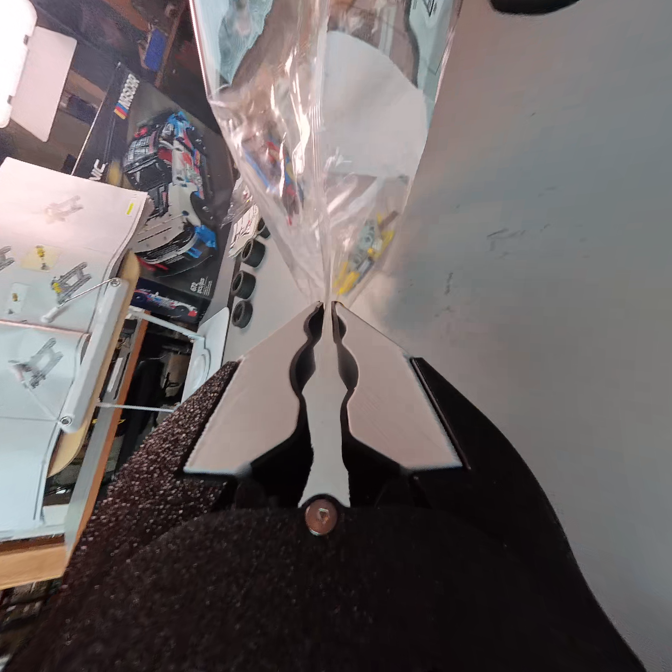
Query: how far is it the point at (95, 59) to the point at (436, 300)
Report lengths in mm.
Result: Around 748 mm, point to point.
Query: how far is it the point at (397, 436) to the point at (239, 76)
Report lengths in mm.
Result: Around 166 mm, point to point.
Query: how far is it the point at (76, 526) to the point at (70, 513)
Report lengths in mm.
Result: Around 416 mm, point to point.
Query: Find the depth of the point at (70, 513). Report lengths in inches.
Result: Looks like 59.5 in.
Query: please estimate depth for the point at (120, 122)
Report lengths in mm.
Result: The depth is 514 mm.
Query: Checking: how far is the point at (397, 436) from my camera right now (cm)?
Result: Close to 7.1 cm.
